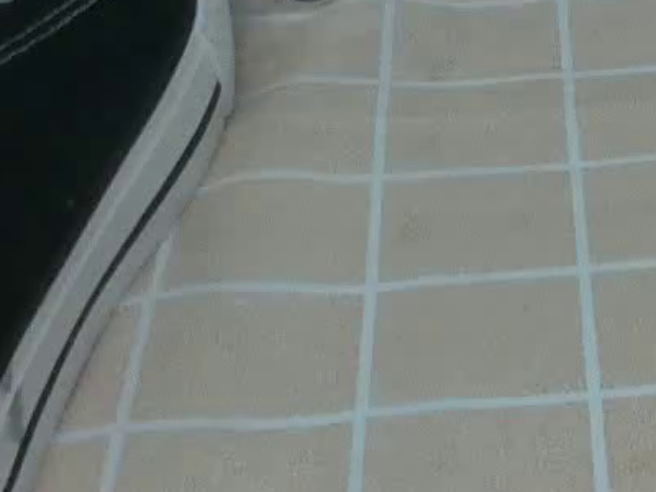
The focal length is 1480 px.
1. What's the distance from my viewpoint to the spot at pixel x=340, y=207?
The depth is 38.6 centimeters.
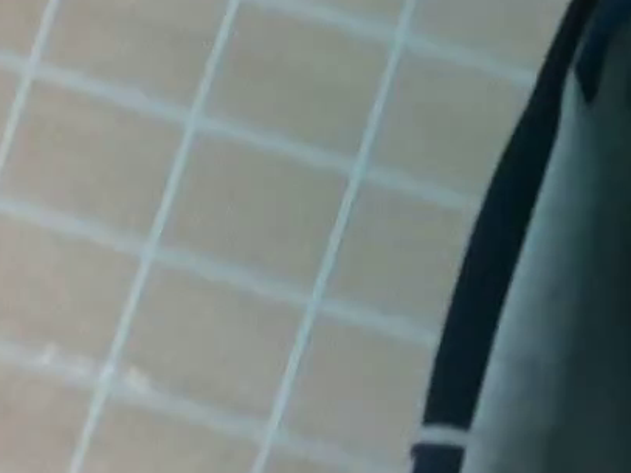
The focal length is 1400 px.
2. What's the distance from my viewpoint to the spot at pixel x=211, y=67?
The depth is 40.9 centimeters.
